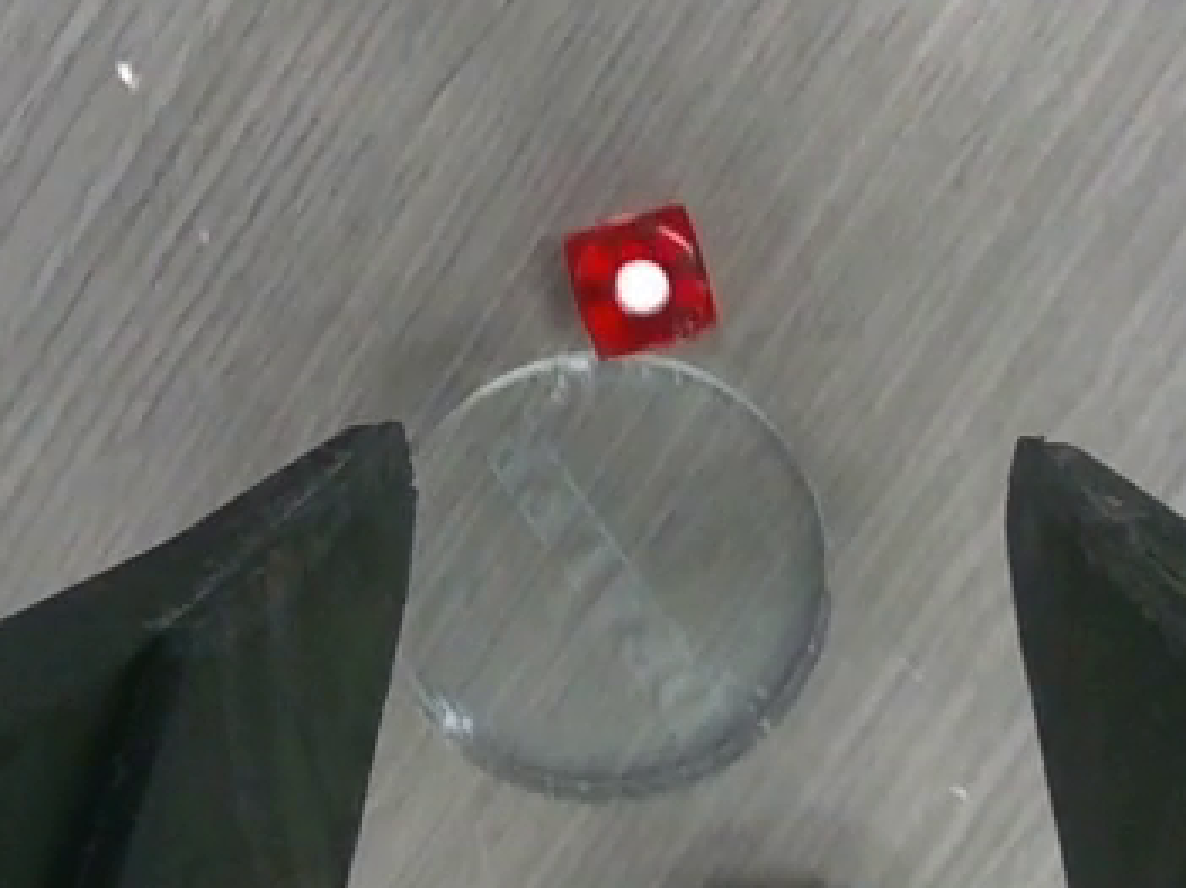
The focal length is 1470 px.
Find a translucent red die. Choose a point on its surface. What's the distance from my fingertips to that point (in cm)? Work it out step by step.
Where the fingertips would meet: at (698, 464), depth ≈ 14.9 cm
Translucent red die: at (643, 298), depth ≈ 18.9 cm
Ahead = object depth - fingertip depth = 18.9 - 14.9 = 4.0 cm
Right of the fingertips ≈ -0.8 cm
Down from the fingertips ≈ -1.6 cm
Straight-line distance = √(ahead² + right² + down²) = √(4.0² + (-0.8)² + (-1.6)²) = 4.4 cm
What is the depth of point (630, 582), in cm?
20.6
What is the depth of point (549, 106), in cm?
20.4
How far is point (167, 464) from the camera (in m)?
0.204
